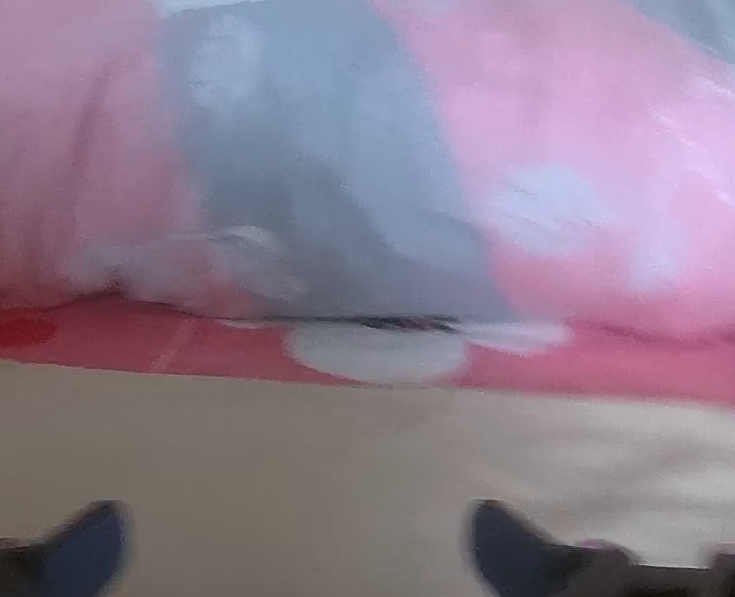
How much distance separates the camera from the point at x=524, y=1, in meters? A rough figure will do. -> 0.39 m
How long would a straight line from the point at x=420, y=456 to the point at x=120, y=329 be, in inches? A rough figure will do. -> 8 in
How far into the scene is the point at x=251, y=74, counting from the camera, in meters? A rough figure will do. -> 0.32 m
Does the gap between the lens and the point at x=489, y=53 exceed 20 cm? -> Yes
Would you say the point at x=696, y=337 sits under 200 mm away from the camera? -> No
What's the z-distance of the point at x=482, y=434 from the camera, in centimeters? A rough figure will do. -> 27 cm
